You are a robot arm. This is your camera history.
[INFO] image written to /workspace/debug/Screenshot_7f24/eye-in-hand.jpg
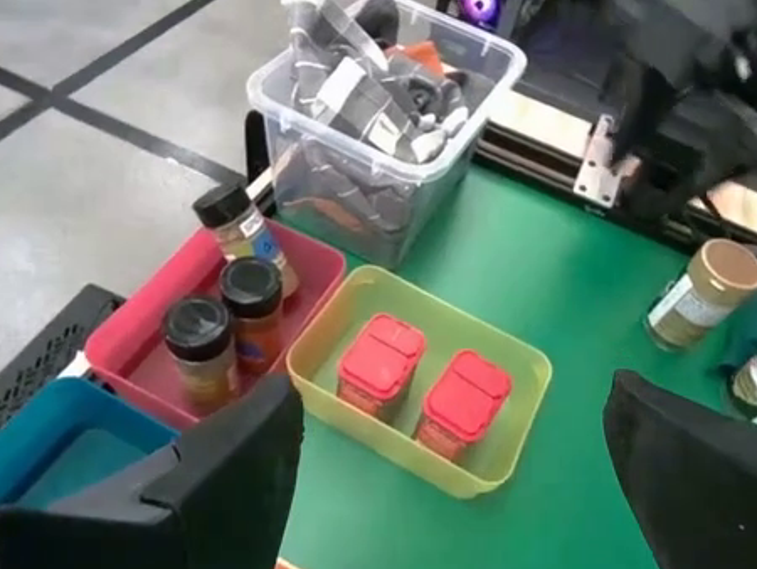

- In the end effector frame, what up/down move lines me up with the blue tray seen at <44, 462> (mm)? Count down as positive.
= 182
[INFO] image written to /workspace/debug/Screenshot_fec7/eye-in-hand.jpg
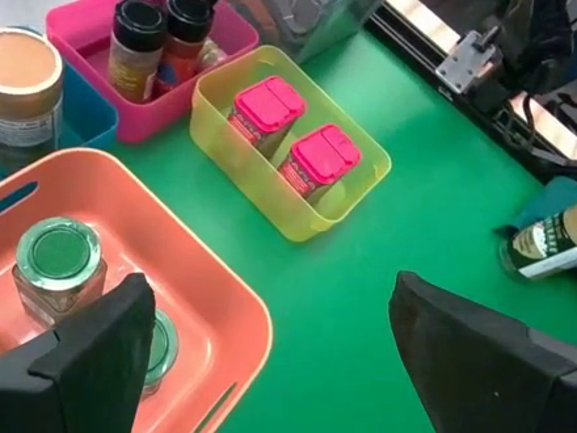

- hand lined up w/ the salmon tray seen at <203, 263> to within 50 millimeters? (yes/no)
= No.
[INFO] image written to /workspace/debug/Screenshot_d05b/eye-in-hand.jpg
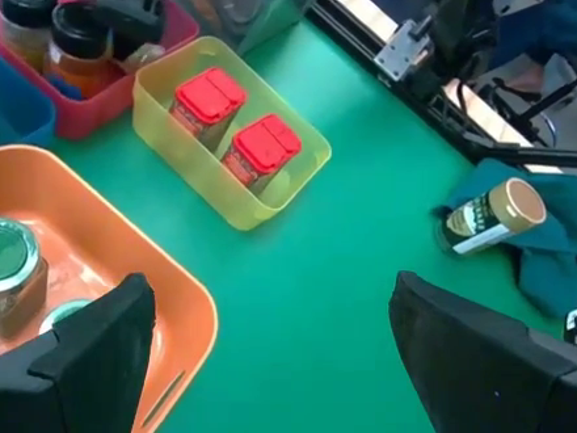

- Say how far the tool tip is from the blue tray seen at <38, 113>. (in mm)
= 320
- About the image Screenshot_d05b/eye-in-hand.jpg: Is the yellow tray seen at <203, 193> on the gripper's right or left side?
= left
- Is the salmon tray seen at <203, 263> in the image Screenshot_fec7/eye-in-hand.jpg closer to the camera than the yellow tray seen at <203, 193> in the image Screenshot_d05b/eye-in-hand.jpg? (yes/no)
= Yes.
